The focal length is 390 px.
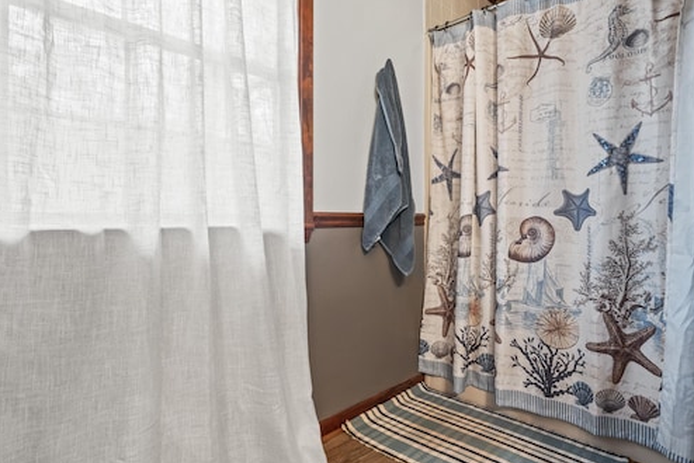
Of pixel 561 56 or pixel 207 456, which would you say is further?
pixel 561 56

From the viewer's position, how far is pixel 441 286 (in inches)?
73.9

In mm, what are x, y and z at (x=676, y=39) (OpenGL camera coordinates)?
(1027, 599, -1181)

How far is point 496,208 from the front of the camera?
1632 millimetres

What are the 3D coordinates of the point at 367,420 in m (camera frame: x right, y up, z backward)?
(0.09, -0.77, -1.63)

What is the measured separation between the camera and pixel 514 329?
1.59 m

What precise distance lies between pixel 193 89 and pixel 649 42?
1.46m

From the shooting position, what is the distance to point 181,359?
108cm

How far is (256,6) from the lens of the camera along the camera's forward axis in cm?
125

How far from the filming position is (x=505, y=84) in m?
1.60

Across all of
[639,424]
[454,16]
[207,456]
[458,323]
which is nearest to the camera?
[207,456]

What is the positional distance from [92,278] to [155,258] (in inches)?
5.6

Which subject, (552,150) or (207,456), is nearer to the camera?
(207,456)

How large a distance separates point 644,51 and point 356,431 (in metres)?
1.70

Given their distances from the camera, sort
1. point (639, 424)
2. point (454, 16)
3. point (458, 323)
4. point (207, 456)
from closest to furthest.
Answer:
point (207, 456)
point (639, 424)
point (458, 323)
point (454, 16)

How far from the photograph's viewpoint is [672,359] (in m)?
1.15

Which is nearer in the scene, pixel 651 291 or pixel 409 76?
pixel 651 291

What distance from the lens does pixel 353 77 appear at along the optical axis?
1.62 metres

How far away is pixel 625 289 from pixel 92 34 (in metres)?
1.75

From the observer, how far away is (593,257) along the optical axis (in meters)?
1.40

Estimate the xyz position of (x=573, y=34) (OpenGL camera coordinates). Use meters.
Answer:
(0.85, 0.74, -1.43)

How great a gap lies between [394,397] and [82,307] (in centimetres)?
134

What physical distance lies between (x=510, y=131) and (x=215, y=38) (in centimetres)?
116
